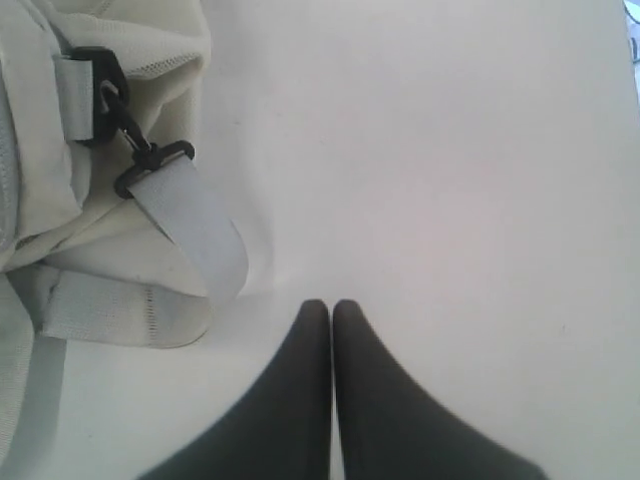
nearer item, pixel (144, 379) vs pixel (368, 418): pixel (368, 418)
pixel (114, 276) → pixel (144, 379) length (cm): 6.6
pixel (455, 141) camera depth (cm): 35.0
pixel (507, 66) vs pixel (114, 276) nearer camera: pixel (114, 276)
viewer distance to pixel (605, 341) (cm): 33.4
